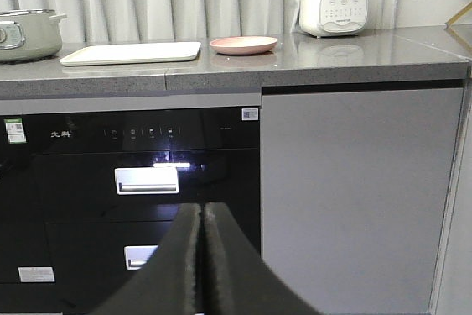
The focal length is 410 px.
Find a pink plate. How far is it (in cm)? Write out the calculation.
Pixel: (217, 44)
Endpoints: (210, 45), (274, 45)
Size in the image = 274 - 210 = 64 px
Physical size ~ 17.8 cm
Depth = focal length * physical size / size in the image = 410 * 17.8 / 64 = 114.0 cm
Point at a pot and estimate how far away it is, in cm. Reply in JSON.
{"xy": [18, 34], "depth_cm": 116.9}
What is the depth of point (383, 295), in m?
1.176
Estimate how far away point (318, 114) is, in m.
0.999
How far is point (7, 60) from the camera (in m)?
1.196
